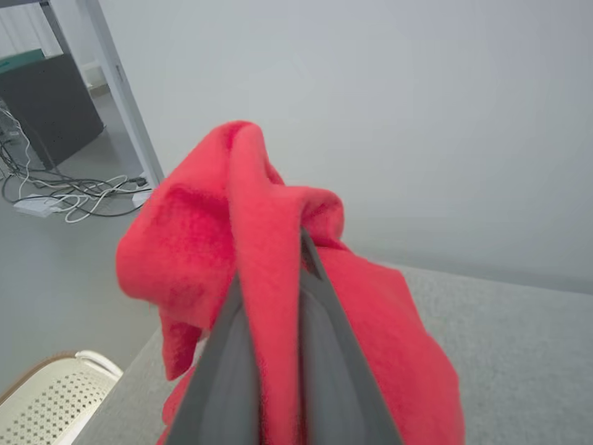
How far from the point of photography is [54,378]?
46.7 centimetres

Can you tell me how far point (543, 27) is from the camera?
1.098 ft

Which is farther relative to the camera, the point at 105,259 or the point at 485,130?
the point at 105,259

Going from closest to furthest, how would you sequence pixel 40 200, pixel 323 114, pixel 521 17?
pixel 521 17
pixel 323 114
pixel 40 200

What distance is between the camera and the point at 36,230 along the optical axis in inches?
42.80

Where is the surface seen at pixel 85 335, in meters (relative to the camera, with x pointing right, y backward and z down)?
(-0.519, -0.722, 0.280)

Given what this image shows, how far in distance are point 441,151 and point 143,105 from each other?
58.0 cm

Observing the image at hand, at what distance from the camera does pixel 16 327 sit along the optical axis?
2.498 feet

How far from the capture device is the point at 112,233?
101.1 centimetres

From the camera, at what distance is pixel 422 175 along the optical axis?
1.631 feet

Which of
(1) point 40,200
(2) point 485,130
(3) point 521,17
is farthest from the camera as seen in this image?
(1) point 40,200

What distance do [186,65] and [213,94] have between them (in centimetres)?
6.7

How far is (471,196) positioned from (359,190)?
7.05 inches

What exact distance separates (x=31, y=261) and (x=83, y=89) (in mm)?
1104

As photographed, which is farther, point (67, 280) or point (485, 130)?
point (67, 280)

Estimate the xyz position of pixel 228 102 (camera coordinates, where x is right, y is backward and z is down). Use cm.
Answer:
(-12.3, -53.9, -21.8)

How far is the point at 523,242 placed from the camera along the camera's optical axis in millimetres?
503

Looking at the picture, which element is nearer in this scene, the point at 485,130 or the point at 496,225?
the point at 485,130

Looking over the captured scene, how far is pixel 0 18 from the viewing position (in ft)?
6.374

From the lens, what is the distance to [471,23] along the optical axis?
0.356m

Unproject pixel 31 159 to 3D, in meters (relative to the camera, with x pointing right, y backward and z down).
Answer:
(-1.278, -1.373, -0.302)

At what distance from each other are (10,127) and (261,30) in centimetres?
154.6

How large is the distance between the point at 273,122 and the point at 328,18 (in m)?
0.184
